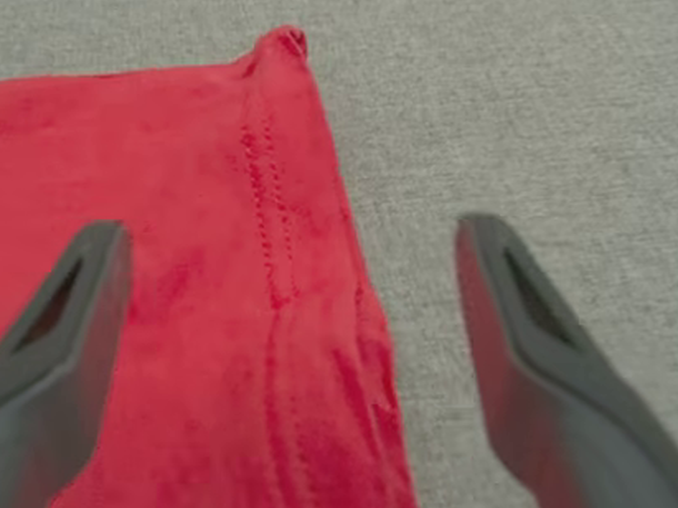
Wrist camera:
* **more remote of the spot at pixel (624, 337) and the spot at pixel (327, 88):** The spot at pixel (327, 88)
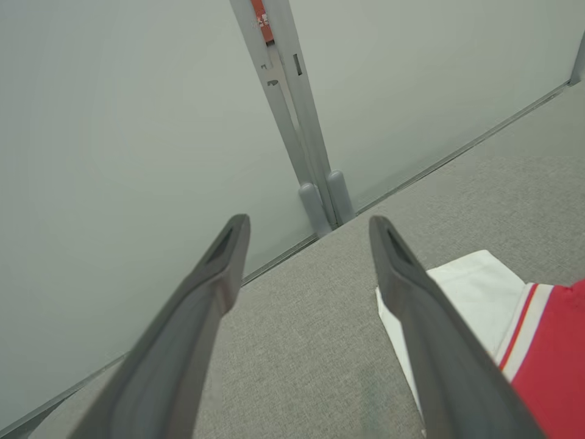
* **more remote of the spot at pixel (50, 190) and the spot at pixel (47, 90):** The spot at pixel (50, 190)
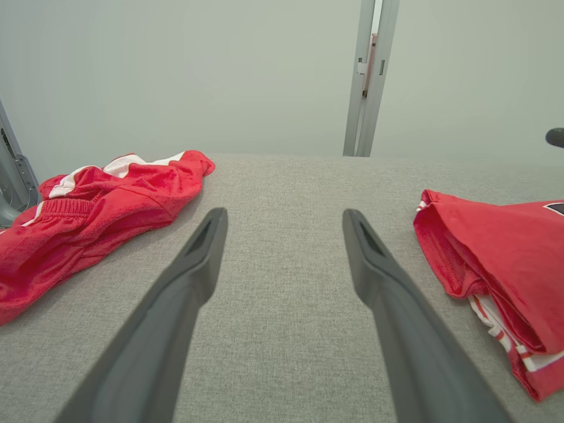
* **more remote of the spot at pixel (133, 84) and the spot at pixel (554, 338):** The spot at pixel (133, 84)
